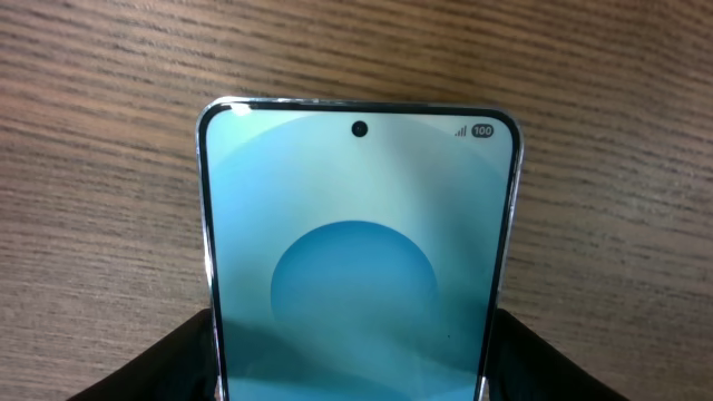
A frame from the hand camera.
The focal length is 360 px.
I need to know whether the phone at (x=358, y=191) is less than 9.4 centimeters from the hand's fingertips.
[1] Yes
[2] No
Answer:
1
